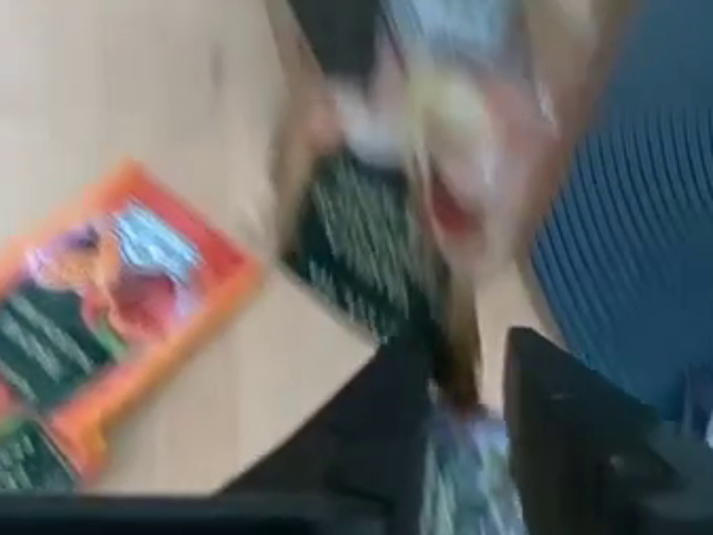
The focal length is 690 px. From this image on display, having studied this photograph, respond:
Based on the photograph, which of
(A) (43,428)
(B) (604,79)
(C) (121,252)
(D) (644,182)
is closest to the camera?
(A) (43,428)

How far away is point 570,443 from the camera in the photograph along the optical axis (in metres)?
0.077

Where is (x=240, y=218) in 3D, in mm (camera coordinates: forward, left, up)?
(237, 39, 17)

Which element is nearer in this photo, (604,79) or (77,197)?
(77,197)

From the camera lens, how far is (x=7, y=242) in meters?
0.230

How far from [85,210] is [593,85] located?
195mm

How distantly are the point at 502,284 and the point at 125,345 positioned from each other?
120 millimetres

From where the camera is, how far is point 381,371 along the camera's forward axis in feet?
0.290

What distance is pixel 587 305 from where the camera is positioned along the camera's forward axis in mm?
222

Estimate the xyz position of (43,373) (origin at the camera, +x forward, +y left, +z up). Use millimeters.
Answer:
(203, 89, -30)

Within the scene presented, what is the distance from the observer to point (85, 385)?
20.2cm

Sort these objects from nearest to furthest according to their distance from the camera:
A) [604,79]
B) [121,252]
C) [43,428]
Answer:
[43,428] < [121,252] < [604,79]

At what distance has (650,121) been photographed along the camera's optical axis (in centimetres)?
26.1

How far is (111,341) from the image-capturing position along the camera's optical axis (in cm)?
20.8

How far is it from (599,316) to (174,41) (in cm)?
19.3

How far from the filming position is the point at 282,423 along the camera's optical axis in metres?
0.204

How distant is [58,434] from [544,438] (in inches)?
6.07

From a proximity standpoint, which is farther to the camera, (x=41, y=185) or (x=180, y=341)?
(x=41, y=185)

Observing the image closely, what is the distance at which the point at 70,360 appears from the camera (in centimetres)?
20.5

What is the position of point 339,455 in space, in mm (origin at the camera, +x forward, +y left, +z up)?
(66, 1, -18)

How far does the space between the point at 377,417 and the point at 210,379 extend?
0.143m

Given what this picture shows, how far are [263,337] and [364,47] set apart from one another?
12.9cm

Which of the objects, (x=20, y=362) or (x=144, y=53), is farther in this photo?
(x=144, y=53)
